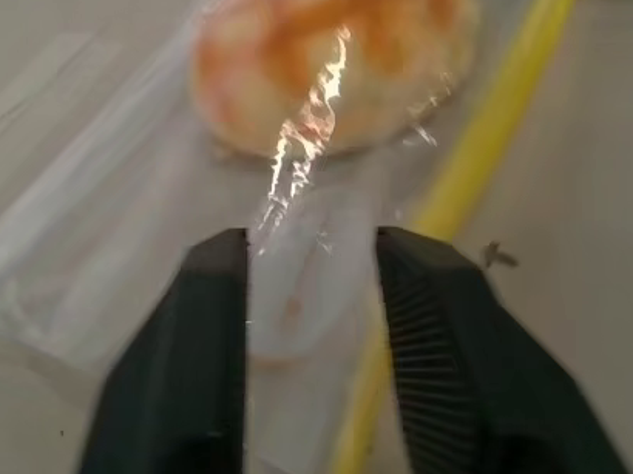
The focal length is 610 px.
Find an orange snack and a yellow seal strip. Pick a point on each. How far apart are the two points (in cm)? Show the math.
Orange snack: at (338, 40), depth ≈ 16.6 cm
Yellow seal strip: at (462, 181), depth ≈ 14.0 cm
Gap in the image plane ≈ 4.7 cm
Depth gap = 16.6 - 14.0 = 2.6 cm
Total distance = √(gap in the image plane² + depth gap²) = √(4.7² + 2.6²) = 5.4 cm
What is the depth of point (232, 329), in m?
0.071
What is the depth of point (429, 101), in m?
0.167
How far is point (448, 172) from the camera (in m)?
0.142
